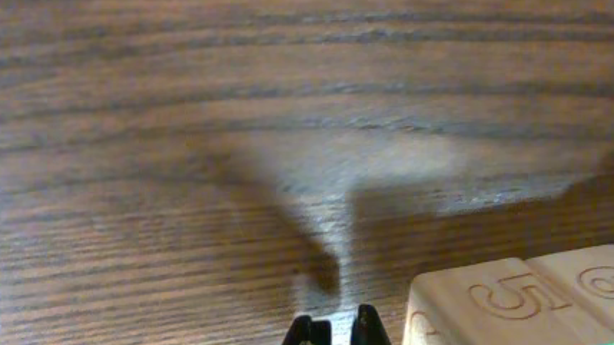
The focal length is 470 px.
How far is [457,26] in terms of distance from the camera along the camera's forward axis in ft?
0.281

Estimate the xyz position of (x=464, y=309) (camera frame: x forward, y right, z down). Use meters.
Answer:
(0.093, 0.032, 0.028)

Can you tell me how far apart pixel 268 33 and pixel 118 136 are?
3.0 centimetres

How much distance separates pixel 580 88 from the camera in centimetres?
9.9

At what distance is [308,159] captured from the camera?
0.287 ft

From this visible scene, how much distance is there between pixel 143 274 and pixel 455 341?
0.199 feet

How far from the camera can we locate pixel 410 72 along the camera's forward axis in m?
0.087

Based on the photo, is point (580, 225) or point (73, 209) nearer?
point (73, 209)

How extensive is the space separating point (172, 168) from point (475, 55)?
0.061m

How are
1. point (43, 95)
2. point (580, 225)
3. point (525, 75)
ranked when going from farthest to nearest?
point (580, 225)
point (525, 75)
point (43, 95)

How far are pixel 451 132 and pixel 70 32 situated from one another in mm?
70

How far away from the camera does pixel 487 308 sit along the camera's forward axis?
9.3 cm

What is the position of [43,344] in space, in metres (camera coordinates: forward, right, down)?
(0.087, -0.049, 0.032)

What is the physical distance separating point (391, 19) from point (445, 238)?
1.98 inches

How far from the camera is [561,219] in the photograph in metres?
0.112

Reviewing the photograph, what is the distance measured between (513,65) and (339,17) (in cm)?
3.8

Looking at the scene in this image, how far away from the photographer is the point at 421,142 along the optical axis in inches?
3.66

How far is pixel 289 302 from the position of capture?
0.323ft

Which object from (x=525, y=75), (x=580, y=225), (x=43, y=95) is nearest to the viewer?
(x=43, y=95)

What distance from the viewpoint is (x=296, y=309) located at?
0.100 m

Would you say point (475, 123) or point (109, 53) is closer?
point (109, 53)

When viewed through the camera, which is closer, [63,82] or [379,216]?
[63,82]

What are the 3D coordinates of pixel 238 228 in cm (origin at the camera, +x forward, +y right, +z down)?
(8.9, -1.3, 1.1)
